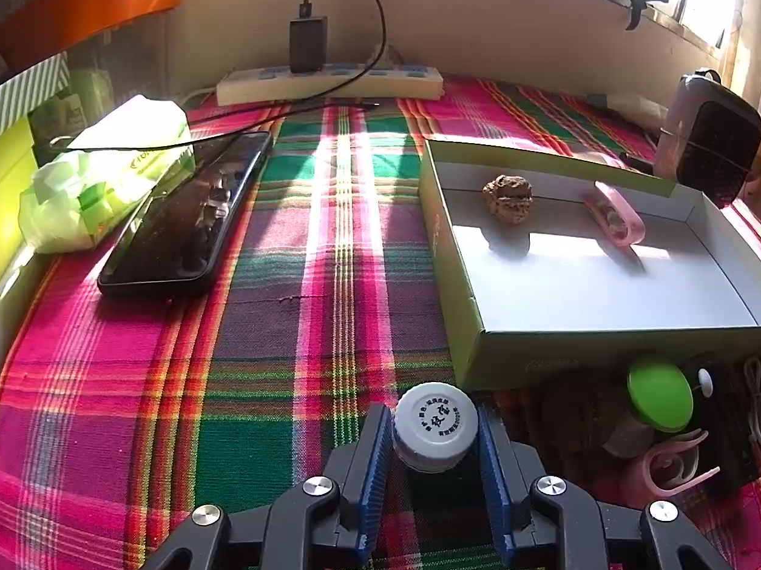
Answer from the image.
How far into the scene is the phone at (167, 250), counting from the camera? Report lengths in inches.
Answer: 6.3 in
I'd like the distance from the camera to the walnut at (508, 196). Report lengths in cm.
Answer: 20.0 cm
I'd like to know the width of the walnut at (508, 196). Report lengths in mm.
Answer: 27 mm
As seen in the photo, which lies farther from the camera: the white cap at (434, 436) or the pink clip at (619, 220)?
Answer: the pink clip
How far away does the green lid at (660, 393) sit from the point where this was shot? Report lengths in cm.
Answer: 11.6 cm
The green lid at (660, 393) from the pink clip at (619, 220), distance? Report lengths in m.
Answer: 0.145 m
